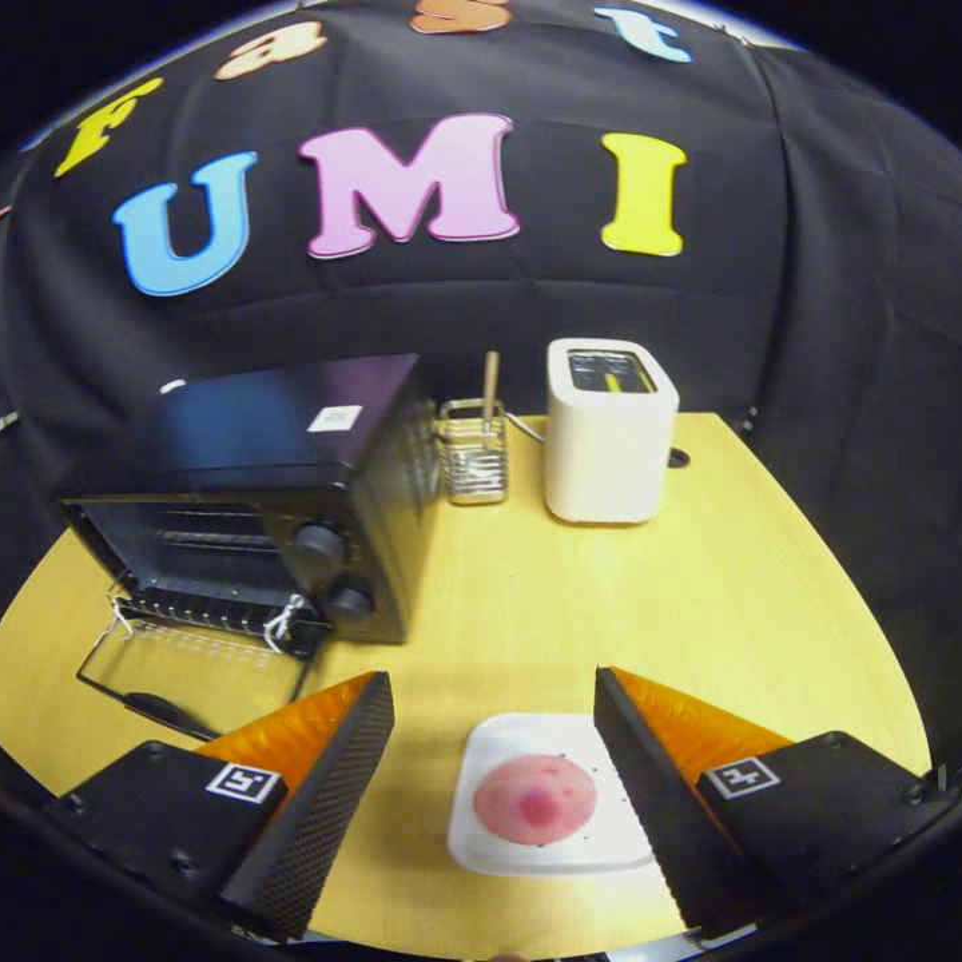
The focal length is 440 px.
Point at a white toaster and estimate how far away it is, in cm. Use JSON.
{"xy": [609, 429], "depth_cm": 39.5}
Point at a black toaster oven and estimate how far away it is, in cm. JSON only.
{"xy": [261, 495], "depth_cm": 24.1}
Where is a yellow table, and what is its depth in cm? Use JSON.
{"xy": [568, 601], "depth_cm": 39.1}
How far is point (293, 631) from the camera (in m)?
0.315
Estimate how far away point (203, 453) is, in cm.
27.1
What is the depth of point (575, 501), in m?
0.459
